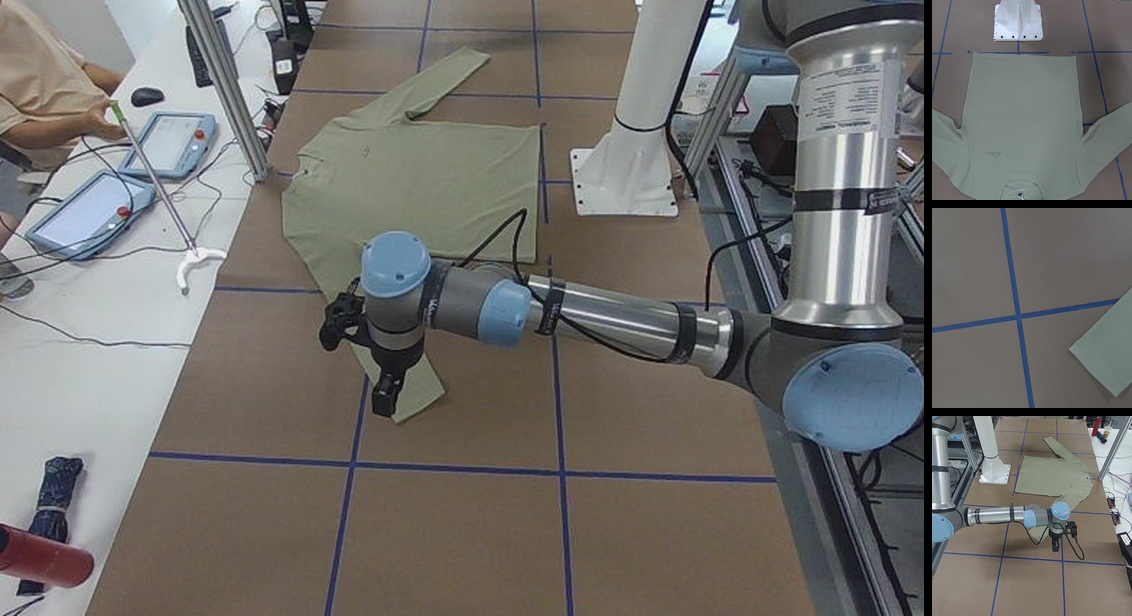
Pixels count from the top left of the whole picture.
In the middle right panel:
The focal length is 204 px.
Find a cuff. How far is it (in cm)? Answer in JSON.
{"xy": [1100, 370], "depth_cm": 37.3}
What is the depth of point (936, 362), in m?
0.382
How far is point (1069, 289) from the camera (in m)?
0.387
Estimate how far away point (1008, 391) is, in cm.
37.6
